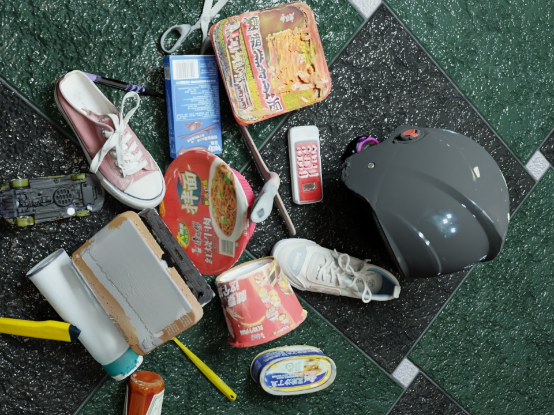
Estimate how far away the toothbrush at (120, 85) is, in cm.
83.1
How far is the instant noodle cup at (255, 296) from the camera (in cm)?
86.8
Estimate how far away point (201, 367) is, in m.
0.902
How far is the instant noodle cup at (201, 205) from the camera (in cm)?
82.1
